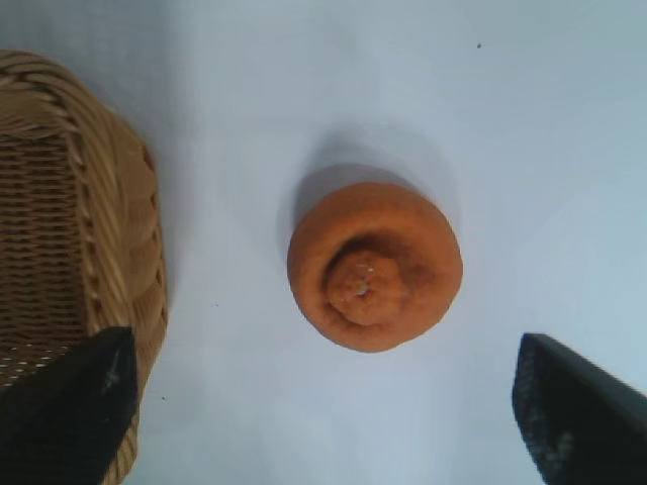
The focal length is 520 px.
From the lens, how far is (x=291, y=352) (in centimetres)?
29.5

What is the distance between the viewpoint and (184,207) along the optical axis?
287 millimetres

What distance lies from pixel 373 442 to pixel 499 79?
20.8cm

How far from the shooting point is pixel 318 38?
263mm

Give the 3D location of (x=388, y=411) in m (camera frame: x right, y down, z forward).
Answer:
(0.035, 0.102, 0.293)

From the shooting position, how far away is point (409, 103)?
0.263 m

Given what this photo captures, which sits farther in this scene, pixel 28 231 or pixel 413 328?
pixel 28 231

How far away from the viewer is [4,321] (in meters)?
0.316

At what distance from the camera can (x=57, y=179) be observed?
0.295 meters

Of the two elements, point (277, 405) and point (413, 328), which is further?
point (277, 405)

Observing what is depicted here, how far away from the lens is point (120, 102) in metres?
0.283

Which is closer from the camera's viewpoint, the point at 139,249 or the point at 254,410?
the point at 139,249

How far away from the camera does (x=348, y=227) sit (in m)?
0.224

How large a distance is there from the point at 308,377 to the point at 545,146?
17.7 cm

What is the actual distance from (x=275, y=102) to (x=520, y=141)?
12.6 cm

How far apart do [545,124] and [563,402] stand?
0.188m

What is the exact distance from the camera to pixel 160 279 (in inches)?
11.08

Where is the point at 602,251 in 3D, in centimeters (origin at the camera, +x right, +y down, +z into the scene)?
(13.9, 1.0, 26.4)

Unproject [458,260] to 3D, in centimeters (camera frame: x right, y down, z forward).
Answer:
(5.9, 1.3, 23.3)

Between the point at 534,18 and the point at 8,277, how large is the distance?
12.60 inches

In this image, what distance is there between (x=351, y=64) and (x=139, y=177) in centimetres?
11.8
